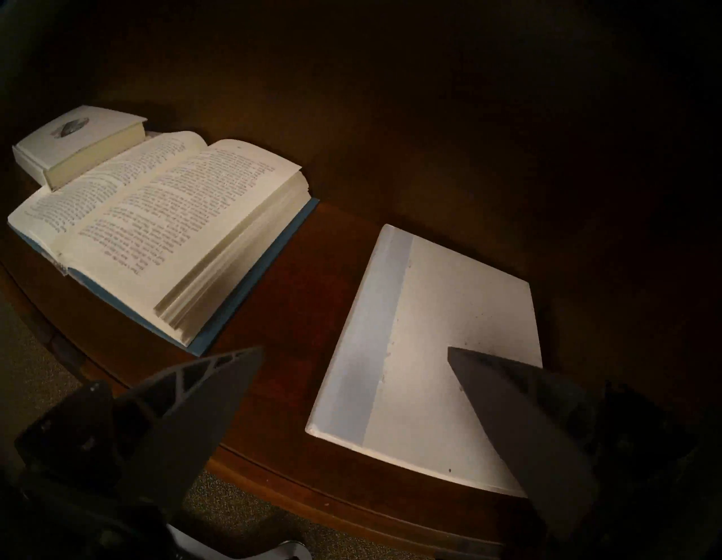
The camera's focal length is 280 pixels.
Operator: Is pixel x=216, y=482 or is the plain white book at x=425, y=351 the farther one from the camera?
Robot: Pixel x=216, y=482
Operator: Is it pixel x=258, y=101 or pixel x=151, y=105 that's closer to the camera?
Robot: Pixel x=258, y=101
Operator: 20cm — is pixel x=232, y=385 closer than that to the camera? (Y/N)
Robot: Y
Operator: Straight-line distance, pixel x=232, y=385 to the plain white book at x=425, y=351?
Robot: 17.8cm
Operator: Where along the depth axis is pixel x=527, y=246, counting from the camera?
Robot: 30.5cm
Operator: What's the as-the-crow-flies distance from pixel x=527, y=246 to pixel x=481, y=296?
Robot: 8.8cm
